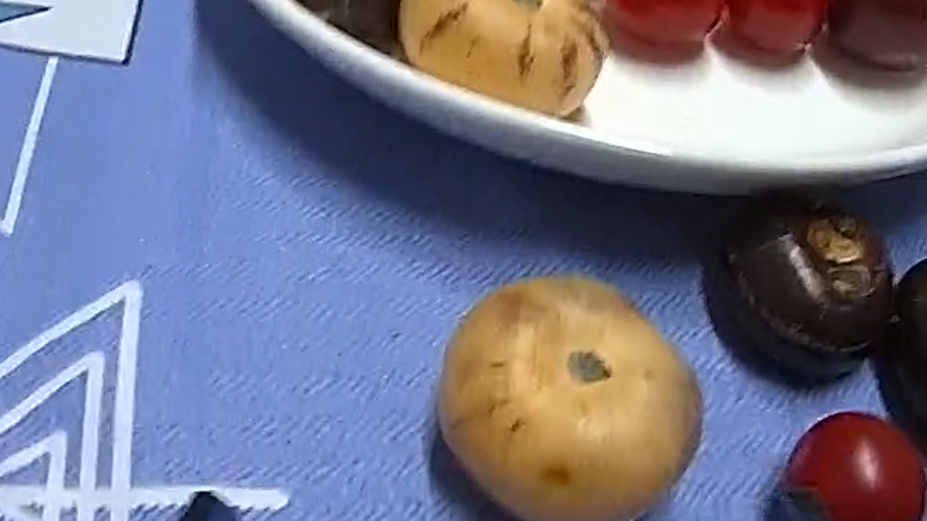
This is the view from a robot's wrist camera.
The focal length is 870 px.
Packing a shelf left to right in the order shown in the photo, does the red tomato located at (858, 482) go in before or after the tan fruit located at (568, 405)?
after
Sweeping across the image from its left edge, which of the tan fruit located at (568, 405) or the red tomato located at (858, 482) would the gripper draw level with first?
the tan fruit
